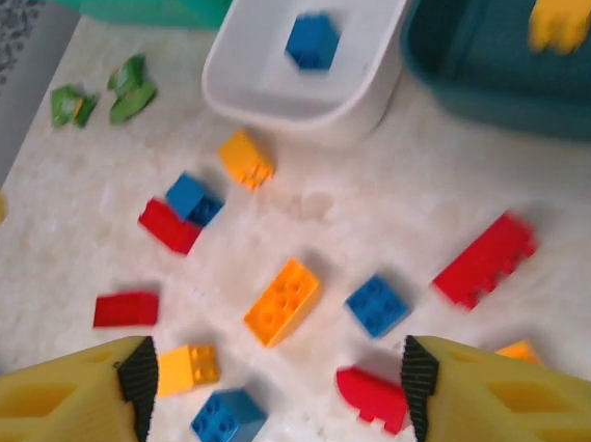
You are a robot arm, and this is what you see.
Camera distance of the long red brick at pixel <484, 258>?
A: 9in B: 5in
A
I'd like the real length of the orange eight-stud brick at pixel <283, 301>, please.
A: 1in B: 3in
B
What's the camera's distance to the orange eight-stud brick at pixel <283, 301>?
A: 7in B: 12in C: 21in
B
Estimate how far from the lens the blue square brick at pixel <376, 305> is.
A: 11in B: 22in
A
